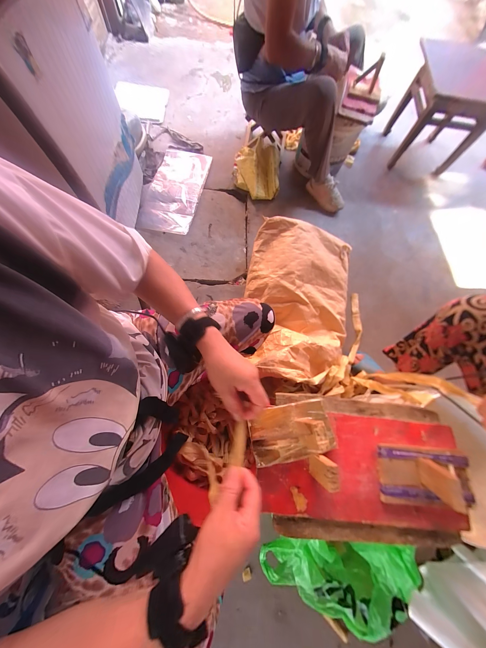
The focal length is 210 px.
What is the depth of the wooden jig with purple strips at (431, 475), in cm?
33.7
